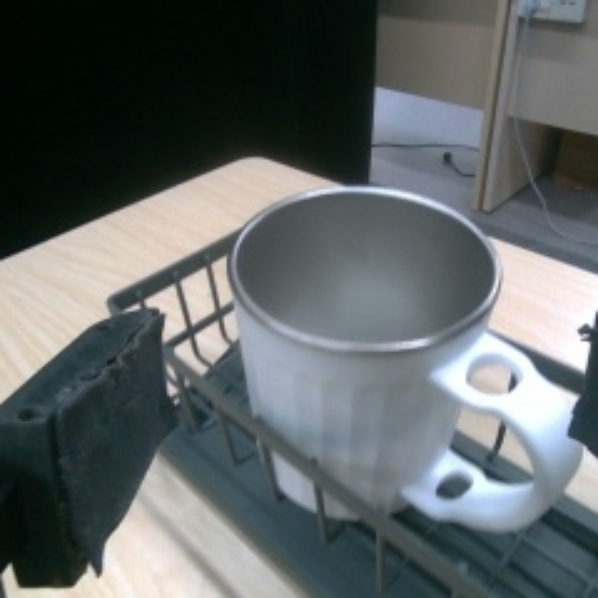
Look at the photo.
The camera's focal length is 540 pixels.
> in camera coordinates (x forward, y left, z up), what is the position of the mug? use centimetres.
[21.8, -1.7, 1.2]
